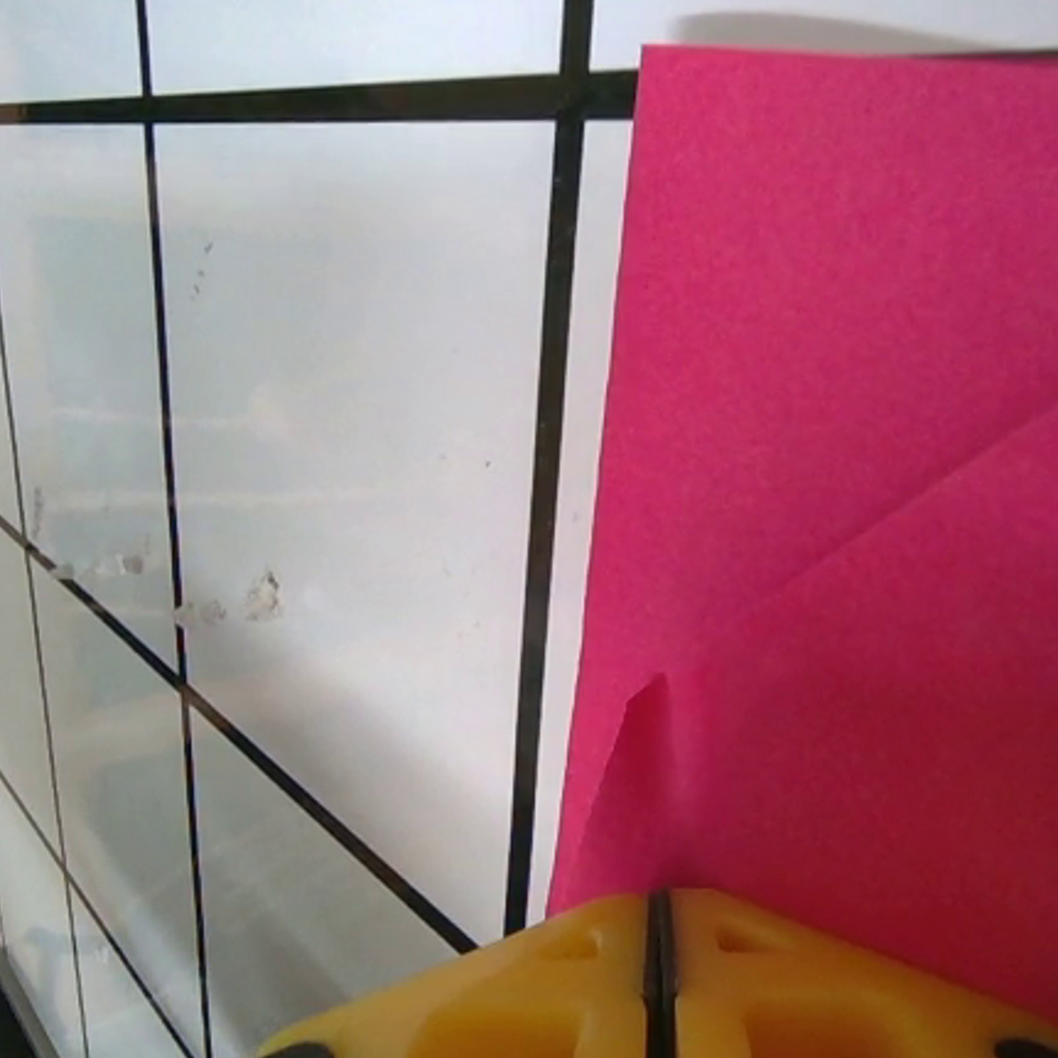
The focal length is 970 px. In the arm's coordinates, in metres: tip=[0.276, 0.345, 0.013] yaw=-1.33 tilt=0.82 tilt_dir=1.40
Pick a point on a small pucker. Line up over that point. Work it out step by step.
Small pucker: pixel (644, 722)
Where the gripper would land: (683, 931)
Gap right in the picture ≈ -0.002 m
Gap up in the picture ≈ 0.022 m
Picture right, in the arm's axes = (cos(yaw), sin(yaw)) = (cos(-1.33), sin(-1.33)) = (0.238, -0.971)
Picture up, in the arm's axes = (-sin(yaw), cos(yaw)) = (0.971, 0.238)
Move = gap right · picture right + gap up · picture up = -0.002 · (0.238, -0.971) + 0.022 · (0.971, 0.238) = (0.021, 0.007) m
New position = tip + move = (0.276, 0.345) + (0.021, 0.007) = (0.297, 0.352) m
Distance to move = √(0.021² + 0.007²) = 0.022 m
Lined up before the move (within 0.02 m)? 0.022 ≥ 0.02, so no
